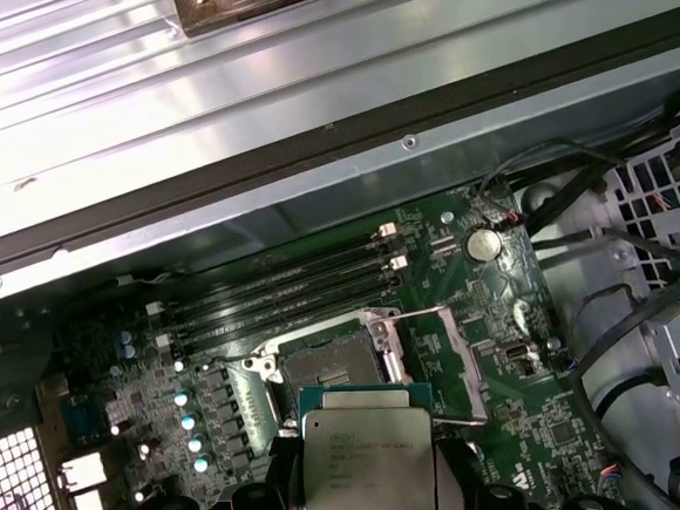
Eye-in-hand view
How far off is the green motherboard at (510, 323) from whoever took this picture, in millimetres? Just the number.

286

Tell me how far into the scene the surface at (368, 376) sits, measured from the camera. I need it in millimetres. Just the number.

281

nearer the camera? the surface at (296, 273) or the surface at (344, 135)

surface at (344, 135)

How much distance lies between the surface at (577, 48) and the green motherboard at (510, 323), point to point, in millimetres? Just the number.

179

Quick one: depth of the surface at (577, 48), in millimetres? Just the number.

145

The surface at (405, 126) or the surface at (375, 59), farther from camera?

surface at (375, 59)

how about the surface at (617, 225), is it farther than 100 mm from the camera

yes

